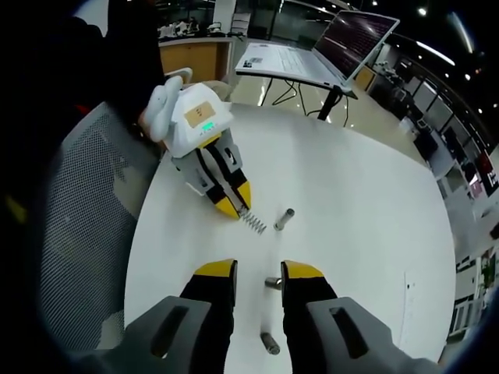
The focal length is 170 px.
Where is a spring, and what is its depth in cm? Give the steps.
Location: (253, 222)
Edge pixels: (240, 210), (264, 231)
Span in the image = √((264 − 240)² + (231 − 210)²) = 32 px
Physical span ≈ 5.0 cm
Distance from the camera = focal length × physical span / span in the image = 170 × 5.0 / 32 = 26.6 cm
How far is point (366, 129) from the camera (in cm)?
198.5
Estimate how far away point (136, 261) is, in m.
0.191
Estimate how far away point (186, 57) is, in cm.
113.8
